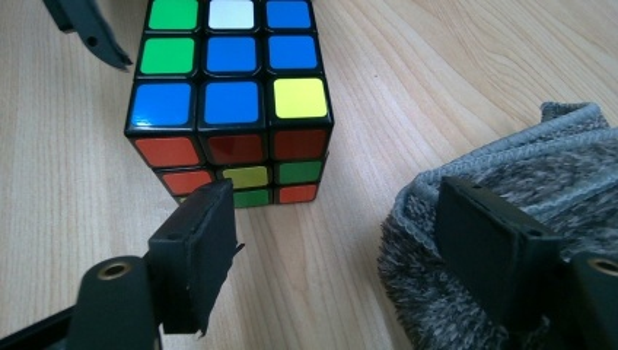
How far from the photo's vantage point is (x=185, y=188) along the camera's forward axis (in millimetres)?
97

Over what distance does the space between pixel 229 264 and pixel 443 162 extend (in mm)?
113

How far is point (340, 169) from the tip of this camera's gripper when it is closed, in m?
0.036

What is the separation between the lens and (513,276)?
0.209 ft

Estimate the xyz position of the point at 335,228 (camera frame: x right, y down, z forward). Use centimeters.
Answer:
(1.2, 2.3, 13.4)

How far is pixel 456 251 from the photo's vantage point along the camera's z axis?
8.2 centimetres

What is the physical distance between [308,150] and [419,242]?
0.047 meters

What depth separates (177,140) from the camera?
7.5 cm

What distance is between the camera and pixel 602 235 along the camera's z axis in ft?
0.309

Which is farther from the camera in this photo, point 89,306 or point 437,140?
point 437,140

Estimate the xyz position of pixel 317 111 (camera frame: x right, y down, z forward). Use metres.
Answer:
(0.002, -0.016, 0.078)

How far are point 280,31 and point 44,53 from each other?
0.498 feet

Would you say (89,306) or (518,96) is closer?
(89,306)

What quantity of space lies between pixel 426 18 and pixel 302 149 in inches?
6.66

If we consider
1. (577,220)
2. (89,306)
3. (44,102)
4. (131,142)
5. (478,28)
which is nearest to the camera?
(89,306)

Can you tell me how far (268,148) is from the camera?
83 mm

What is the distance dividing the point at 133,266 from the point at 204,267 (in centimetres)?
1.5

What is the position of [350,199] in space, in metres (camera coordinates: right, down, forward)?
(0.019, 0.011, 0.140)

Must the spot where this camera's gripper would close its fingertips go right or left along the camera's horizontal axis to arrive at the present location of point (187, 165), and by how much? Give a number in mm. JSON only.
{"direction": "left", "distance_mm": 41}

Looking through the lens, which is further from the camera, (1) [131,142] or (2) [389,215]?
(2) [389,215]

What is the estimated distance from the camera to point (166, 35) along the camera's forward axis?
8.3 centimetres

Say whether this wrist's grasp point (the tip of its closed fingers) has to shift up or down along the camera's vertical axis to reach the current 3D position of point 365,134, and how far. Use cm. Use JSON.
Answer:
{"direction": "up", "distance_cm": 2.6}

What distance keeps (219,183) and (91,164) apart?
0.084 metres

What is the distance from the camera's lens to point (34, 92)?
15.2 cm

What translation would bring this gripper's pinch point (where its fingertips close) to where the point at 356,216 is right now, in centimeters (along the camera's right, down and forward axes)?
(1.2, 1.1, 2.5)

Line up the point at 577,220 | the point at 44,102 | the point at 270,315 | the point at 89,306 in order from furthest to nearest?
1. the point at 44,102
2. the point at 270,315
3. the point at 577,220
4. the point at 89,306

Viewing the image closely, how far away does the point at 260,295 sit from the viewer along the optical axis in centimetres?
11.9
